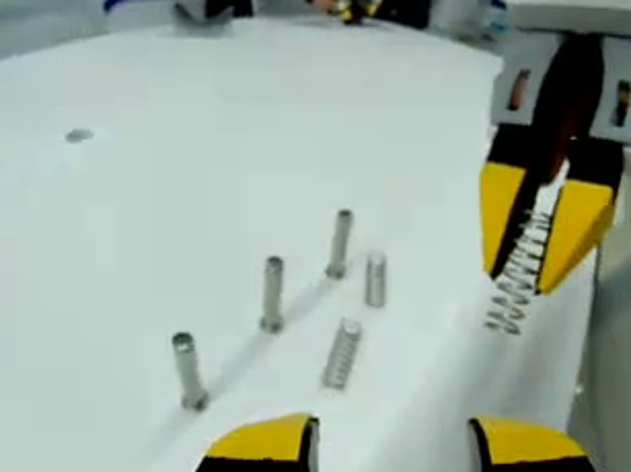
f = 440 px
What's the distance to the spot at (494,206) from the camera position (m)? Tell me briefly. Looking through the camera, the spot at (494,206) is about 0.168 meters away.
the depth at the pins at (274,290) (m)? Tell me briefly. Looking through the camera, the pins at (274,290) is about 0.274 meters away.
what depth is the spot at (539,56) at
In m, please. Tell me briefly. In this image, the depth of the spot at (539,56) is roughly 0.174 meters.
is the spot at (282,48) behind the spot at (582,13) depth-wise yes
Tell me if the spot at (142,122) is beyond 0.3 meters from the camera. yes
